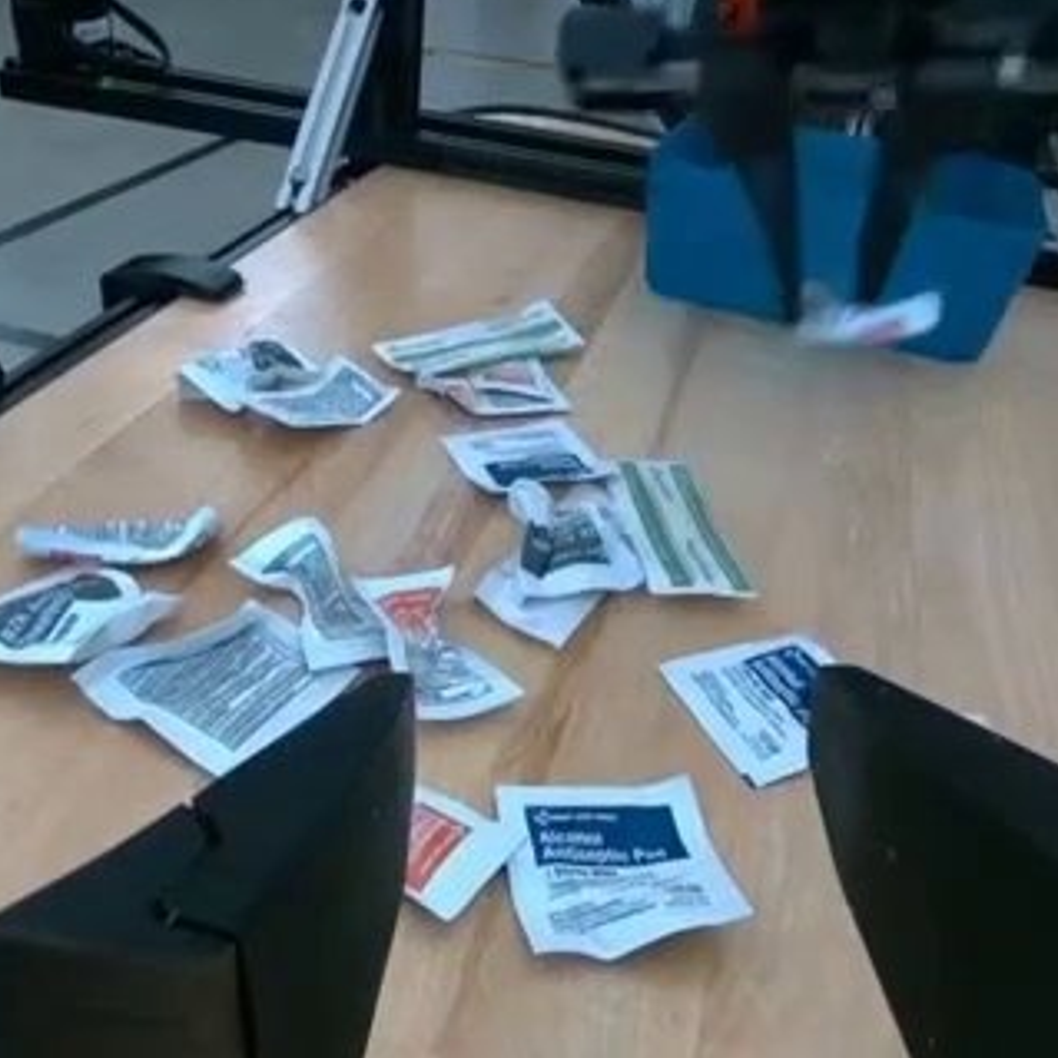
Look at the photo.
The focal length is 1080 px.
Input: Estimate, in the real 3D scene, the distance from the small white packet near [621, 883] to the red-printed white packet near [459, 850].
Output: 3.7 cm
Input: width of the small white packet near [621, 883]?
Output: 4.8 cm
